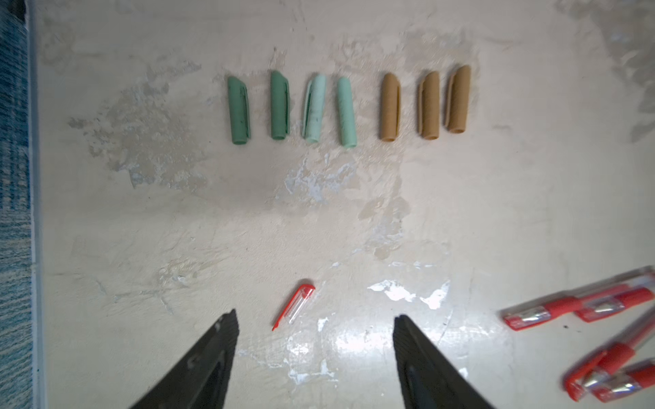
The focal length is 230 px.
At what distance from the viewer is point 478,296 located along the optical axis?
0.212 m

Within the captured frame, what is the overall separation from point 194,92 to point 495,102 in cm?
29.0

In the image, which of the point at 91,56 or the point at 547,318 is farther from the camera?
the point at 91,56

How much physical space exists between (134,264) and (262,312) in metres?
0.126

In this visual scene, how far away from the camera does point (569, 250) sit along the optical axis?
214 millimetres

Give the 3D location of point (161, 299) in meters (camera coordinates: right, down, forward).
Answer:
(-0.141, 0.088, 0.212)

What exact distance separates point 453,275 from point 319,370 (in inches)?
5.82

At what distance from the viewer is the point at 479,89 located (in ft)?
0.726

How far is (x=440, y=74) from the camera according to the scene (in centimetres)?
22.2

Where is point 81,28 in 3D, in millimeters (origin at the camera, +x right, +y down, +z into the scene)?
(-230, -157, 226)

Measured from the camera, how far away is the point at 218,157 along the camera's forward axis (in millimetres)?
218

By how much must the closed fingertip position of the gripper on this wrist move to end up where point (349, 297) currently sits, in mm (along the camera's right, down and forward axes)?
(33, 36, 117)

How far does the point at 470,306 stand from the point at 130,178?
1.108 feet

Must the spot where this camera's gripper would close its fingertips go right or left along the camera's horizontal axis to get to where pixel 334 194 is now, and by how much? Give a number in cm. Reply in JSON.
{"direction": "right", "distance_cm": 2.0}

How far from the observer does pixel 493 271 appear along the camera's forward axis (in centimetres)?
21.3

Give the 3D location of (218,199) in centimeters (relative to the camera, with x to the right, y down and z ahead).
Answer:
(-9.0, 0.2, 21.6)

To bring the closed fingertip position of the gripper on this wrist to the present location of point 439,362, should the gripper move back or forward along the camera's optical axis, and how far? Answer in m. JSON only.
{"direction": "back", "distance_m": 0.027}

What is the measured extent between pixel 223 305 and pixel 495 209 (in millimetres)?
268

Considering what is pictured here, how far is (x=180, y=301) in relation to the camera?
0.212 meters

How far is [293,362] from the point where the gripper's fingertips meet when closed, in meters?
0.147

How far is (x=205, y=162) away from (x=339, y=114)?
0.439 feet

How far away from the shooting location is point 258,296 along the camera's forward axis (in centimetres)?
21.2

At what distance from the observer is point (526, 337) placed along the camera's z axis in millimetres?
210
